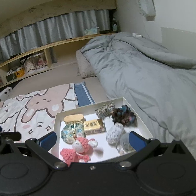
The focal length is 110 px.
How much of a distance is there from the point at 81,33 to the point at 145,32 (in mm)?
867

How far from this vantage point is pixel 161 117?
0.295 meters

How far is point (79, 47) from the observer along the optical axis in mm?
1413

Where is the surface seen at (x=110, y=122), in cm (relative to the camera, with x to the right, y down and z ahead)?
(5.1, 10.0, 45.3)

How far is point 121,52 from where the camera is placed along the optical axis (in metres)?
0.780

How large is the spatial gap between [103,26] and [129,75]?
1.236 meters

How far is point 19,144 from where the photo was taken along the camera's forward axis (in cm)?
7.0

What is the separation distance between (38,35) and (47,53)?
0.421m

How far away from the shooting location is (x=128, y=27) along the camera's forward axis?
1.188 meters

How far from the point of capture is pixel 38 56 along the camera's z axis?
46.41 inches

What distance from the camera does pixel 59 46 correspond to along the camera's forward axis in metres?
1.353

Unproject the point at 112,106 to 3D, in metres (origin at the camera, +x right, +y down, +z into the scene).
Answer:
(0.062, 0.036, 0.481)

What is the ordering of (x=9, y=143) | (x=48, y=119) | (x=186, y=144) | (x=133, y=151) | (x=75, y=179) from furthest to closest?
(x=48, y=119), (x=133, y=151), (x=186, y=144), (x=9, y=143), (x=75, y=179)

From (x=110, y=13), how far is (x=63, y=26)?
0.715 m

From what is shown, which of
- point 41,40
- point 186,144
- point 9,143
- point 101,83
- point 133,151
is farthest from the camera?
point 41,40

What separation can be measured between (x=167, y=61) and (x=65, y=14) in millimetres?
1393

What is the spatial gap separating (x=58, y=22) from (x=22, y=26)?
0.523m

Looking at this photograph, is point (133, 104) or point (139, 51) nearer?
point (133, 104)

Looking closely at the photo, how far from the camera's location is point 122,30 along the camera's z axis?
133.8 cm

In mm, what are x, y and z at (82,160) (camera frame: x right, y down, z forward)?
(-49, 197, 312)

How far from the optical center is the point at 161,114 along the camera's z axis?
0.300 meters

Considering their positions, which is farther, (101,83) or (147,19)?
(147,19)

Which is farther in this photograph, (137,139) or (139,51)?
(139,51)
